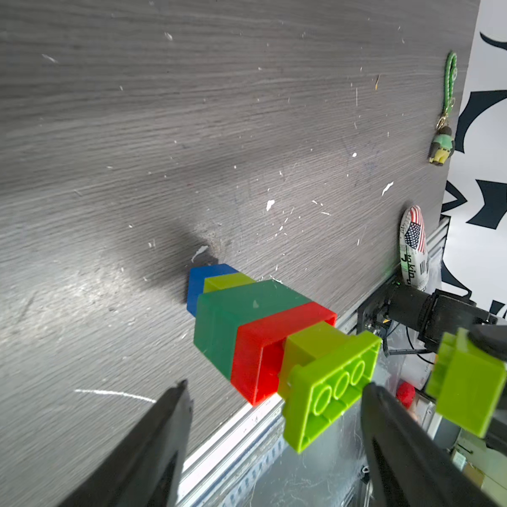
1. My fingers vs the lime square brick @ (468, 390): how far apart, left to right, in mm?
right 84 millimeters
2. What's the z-distance of the lime square brick @ (468, 390) from the camera, in mm?
around 121 millimeters
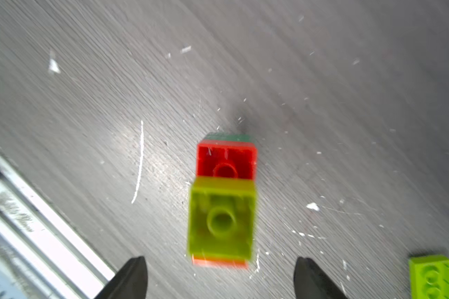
3. My fingers vs the oblong brick @ (432, 292): how far apart, left to right, in mm?
right 193 millimeters
4. What's the z-distance of the green block @ (221, 218) from the camera, in mm?
around 113 millimeters
